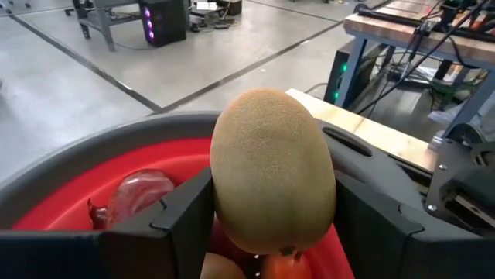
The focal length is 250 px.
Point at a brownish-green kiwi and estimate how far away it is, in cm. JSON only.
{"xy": [272, 166], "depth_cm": 8.3}
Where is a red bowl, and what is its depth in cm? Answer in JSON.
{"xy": [93, 178], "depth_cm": 14.2}
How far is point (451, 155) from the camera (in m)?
0.440
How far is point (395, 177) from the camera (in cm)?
13.2
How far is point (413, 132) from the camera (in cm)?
182.8
